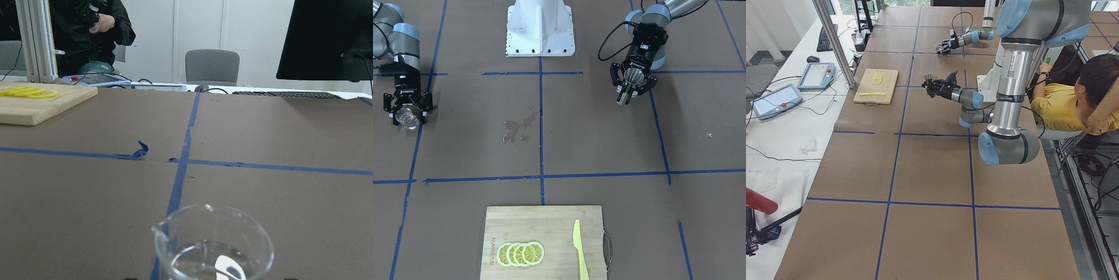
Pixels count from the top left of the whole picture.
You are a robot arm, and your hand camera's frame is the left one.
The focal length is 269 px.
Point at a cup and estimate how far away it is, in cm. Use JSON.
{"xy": [213, 244], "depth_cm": 19.8}
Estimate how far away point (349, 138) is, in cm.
42.0
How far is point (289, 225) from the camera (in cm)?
22.3
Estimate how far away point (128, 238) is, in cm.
20.1
